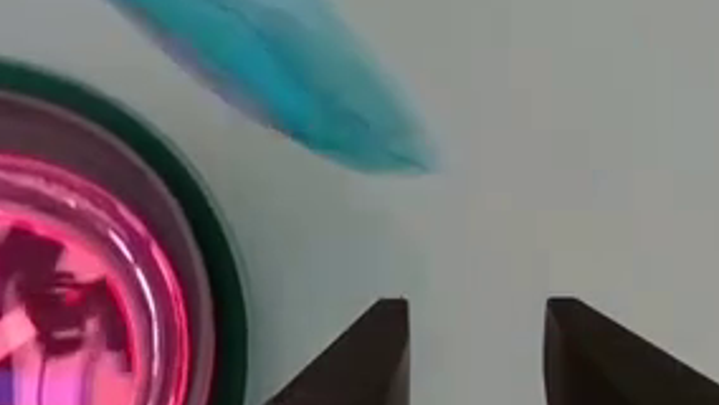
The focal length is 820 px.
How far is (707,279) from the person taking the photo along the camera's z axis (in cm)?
33.0

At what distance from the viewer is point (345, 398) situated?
0.246 feet

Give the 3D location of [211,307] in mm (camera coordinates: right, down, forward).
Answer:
(-50, 35, 281)

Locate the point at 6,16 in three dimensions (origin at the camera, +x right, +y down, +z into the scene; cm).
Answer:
(-15.6, -8.3, 36.8)

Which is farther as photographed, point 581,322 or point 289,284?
point 289,284

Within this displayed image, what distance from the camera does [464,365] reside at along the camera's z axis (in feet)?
1.00

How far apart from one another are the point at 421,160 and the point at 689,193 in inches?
4.65

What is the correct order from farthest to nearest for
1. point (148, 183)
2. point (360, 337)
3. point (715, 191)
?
point (715, 191) > point (148, 183) > point (360, 337)

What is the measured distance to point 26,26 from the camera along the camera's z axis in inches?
14.44

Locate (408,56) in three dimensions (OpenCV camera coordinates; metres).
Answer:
(0.023, -0.067, 0.374)

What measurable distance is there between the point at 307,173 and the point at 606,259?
12.7cm

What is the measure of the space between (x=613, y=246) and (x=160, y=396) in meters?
0.19

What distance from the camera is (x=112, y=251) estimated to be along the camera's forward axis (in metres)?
0.29

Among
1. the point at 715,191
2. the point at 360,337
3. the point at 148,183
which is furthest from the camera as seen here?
the point at 715,191

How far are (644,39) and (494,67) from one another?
3.10 inches

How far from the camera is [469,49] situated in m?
0.38

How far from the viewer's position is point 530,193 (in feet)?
1.13

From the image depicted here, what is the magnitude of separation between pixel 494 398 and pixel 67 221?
0.17 meters

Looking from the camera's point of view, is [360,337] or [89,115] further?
[89,115]

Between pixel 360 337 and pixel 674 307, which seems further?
pixel 674 307

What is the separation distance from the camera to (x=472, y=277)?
32.3 centimetres

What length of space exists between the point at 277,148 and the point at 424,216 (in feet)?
0.22

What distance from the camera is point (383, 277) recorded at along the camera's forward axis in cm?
32.1
